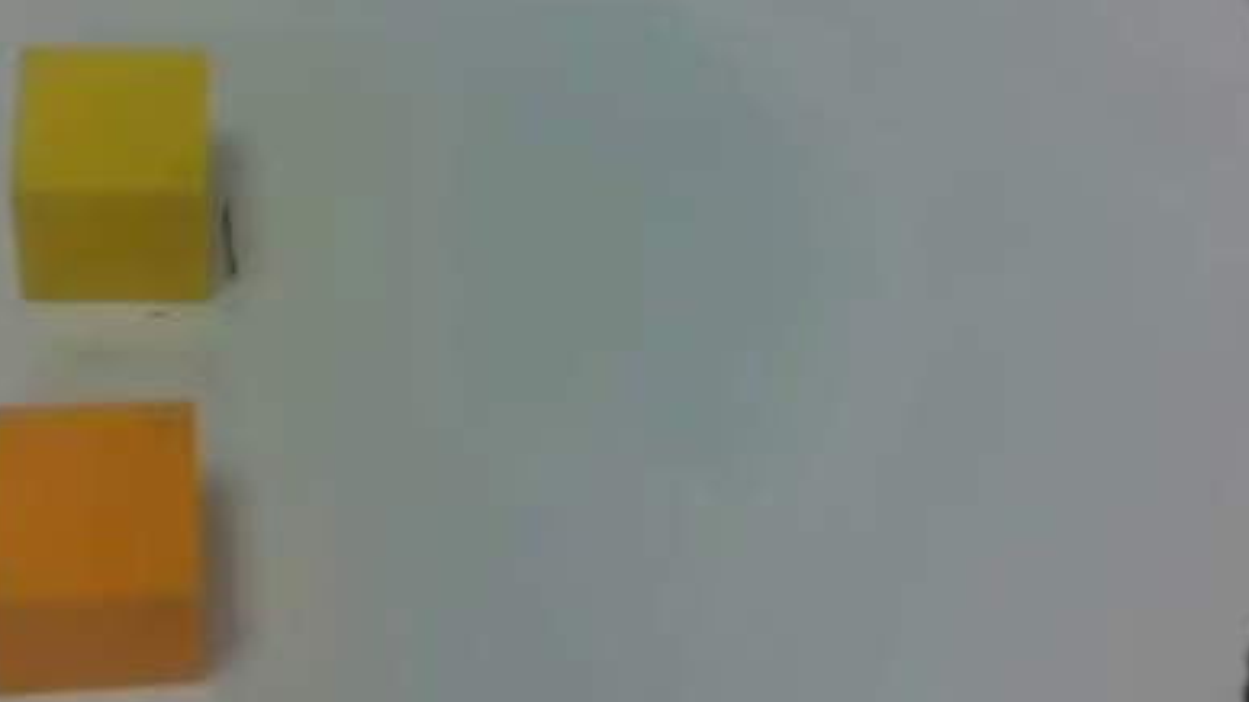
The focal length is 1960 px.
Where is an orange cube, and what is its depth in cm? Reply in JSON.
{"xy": [85, 513], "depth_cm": 35.6}
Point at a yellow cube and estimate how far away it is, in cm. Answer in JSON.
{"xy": [111, 120], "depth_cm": 41.5}
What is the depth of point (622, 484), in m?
0.42
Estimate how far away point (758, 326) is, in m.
0.46
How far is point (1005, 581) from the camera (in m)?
0.42
